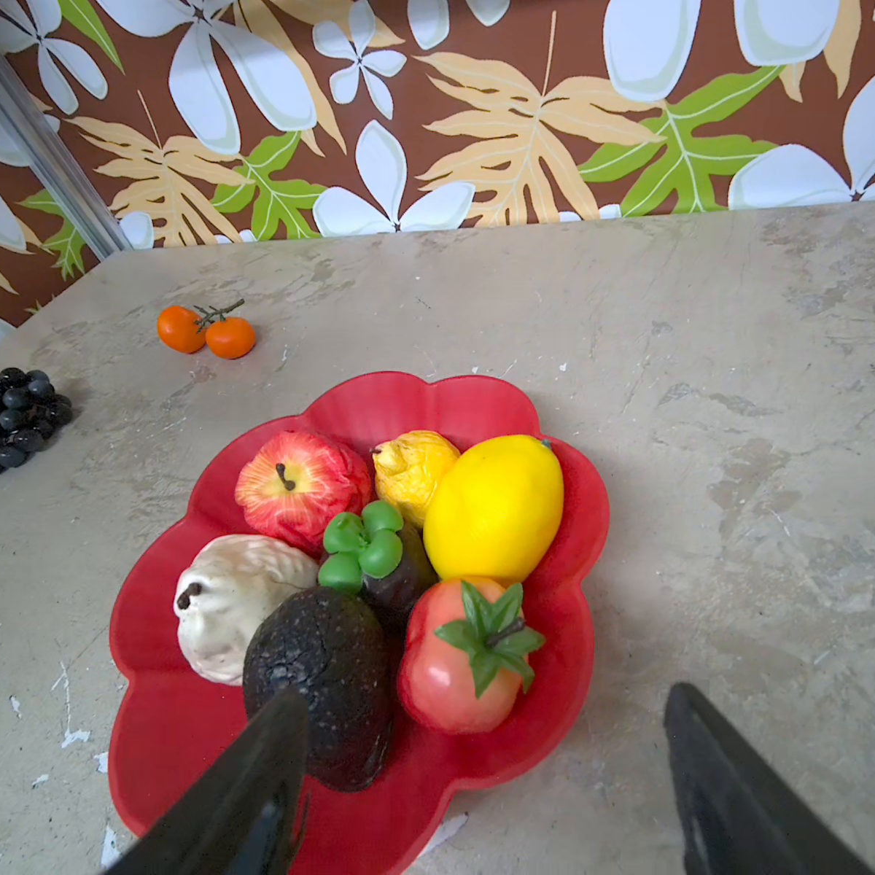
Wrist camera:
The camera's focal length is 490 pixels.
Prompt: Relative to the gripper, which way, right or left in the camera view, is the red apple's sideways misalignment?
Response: left

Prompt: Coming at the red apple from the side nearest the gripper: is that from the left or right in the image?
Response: right

